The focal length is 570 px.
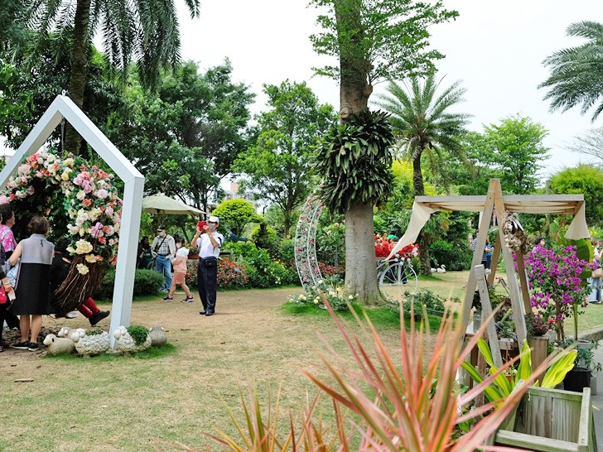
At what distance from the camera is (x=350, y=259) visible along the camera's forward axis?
10935mm

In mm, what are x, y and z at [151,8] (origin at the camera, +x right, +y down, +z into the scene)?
(-3969, -5769, 14885)

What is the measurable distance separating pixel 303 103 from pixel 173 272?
1686cm

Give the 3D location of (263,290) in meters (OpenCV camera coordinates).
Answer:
(-1.11, 1.89, 16.57)

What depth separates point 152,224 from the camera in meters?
24.4

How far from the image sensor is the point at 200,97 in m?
33.0

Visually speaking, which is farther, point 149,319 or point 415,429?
point 149,319

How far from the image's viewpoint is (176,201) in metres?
21.6

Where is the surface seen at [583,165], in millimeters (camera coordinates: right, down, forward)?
(17888, -3823, 37310)

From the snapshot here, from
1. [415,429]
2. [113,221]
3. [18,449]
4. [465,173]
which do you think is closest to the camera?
[415,429]

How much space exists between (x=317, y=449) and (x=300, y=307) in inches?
367

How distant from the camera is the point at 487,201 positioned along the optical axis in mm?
4988

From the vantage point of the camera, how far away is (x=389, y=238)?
60.3ft

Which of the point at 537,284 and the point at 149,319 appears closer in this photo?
the point at 537,284

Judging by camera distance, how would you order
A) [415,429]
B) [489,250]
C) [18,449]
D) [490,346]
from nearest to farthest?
[415,429] < [18,449] < [490,346] < [489,250]

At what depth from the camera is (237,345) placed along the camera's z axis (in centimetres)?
784

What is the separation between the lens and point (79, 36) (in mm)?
14649

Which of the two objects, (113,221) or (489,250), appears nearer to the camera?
(113,221)

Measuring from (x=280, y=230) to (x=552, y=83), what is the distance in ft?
49.2

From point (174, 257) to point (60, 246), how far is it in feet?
18.5

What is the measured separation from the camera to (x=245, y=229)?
1192 inches

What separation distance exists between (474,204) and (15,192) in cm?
622

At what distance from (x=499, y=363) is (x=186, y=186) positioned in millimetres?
25319
